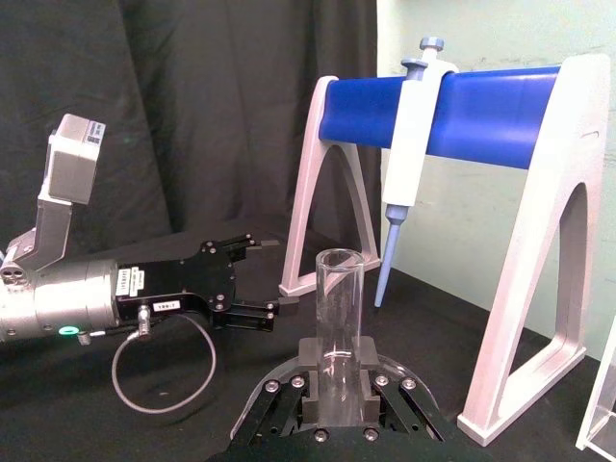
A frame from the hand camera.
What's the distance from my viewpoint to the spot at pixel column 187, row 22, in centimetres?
Looks like 65.7 cm.
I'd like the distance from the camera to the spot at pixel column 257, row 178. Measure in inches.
About 32.0 in.
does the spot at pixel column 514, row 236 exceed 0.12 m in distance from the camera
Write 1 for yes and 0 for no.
1
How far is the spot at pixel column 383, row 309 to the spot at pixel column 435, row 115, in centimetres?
About 25.9 cm.
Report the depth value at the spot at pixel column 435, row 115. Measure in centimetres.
I'd say 32.1 cm.
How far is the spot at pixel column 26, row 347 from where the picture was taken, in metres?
Depth: 0.427 m.
